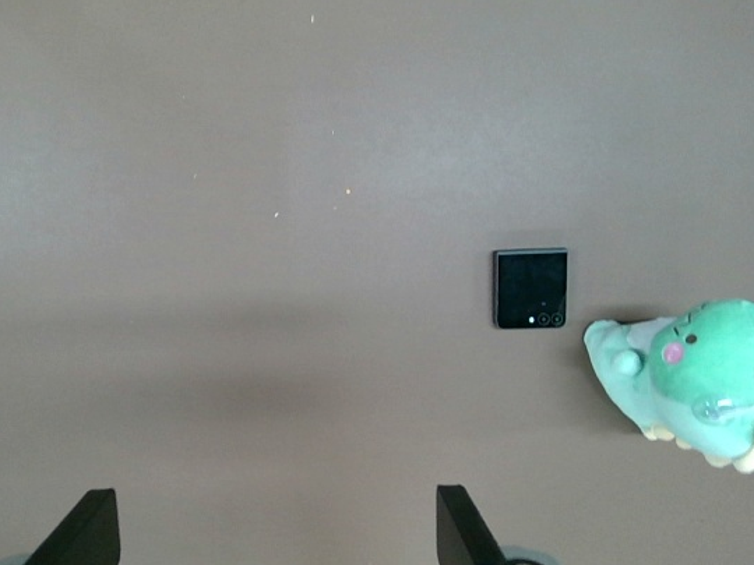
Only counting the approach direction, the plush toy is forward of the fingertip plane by 25 centimeters.
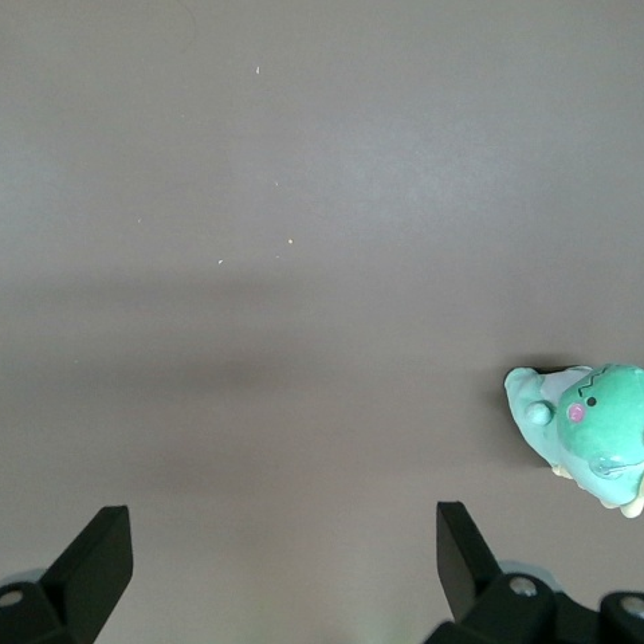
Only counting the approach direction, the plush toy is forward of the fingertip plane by 26 centimeters.
